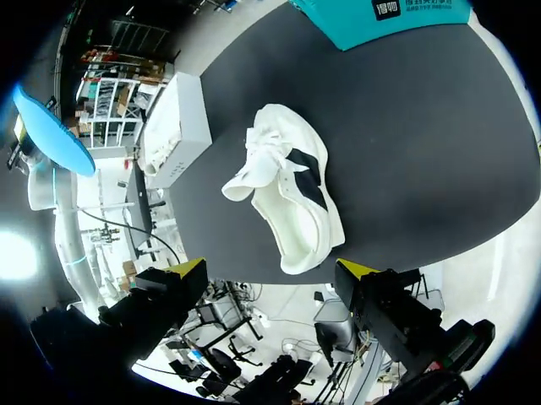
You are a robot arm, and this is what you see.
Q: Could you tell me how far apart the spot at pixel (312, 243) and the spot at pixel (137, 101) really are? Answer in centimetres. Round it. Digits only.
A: 415
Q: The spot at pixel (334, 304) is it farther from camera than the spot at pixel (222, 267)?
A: yes
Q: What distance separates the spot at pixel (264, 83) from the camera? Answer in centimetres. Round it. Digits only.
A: 35
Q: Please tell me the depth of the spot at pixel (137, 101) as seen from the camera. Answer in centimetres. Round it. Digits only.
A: 248
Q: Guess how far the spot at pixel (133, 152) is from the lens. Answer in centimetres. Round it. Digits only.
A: 365
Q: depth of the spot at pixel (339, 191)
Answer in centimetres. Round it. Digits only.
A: 29
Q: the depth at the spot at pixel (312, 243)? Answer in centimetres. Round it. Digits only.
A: 24
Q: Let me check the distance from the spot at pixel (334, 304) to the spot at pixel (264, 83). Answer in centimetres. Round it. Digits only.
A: 117
